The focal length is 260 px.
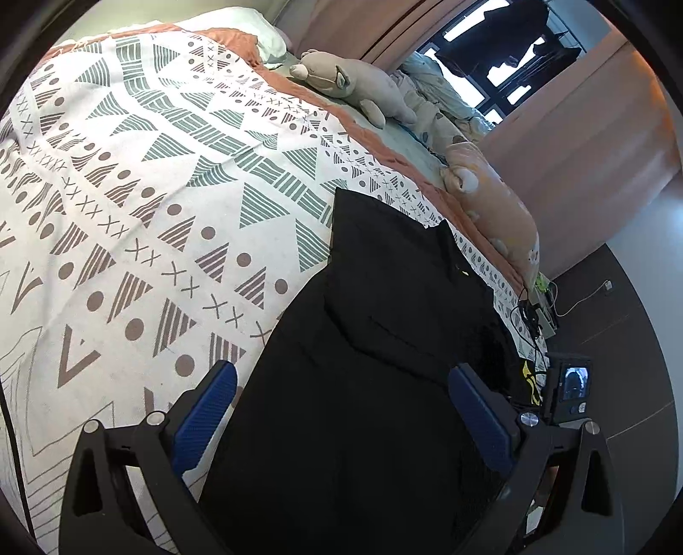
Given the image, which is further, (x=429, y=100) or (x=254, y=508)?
(x=429, y=100)

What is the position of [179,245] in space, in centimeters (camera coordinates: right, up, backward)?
(-13.9, 3.8, -20.0)

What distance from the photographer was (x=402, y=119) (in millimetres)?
998

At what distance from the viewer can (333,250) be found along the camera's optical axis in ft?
1.001

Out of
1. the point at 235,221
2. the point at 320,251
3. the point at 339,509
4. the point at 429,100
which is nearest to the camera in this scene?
the point at 339,509

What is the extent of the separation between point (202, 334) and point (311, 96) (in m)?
0.729

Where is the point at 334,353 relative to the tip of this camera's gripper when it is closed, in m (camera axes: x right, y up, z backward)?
(-0.004, -0.023, -0.102)

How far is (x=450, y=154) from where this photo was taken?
3.091 ft

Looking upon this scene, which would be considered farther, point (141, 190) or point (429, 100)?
point (429, 100)

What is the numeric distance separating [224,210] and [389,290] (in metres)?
0.208

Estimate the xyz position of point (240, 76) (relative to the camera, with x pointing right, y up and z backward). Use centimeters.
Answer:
(-22.6, 48.8, -43.3)

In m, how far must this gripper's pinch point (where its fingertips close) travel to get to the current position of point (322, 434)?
0.095

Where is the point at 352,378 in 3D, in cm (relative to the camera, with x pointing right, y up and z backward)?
(1.2, -8.1, -23.0)

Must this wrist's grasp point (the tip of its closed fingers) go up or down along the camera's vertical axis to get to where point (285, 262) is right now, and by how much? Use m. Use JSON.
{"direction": "up", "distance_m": 0.062}

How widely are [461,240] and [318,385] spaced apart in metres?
0.573

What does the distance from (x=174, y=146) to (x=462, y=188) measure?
2.799 feet

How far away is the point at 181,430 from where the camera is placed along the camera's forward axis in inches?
2.47

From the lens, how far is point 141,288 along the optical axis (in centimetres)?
15.9

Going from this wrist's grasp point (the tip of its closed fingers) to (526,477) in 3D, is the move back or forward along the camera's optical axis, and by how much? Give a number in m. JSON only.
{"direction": "back", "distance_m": 0.090}

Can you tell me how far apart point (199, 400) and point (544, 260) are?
2.017 m

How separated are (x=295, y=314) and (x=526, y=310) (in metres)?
0.829

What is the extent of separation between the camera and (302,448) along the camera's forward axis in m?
0.168

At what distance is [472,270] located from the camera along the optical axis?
0.548 metres

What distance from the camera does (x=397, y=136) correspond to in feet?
3.003

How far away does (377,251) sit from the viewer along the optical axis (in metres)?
0.350

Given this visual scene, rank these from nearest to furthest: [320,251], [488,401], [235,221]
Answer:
[488,401]
[235,221]
[320,251]
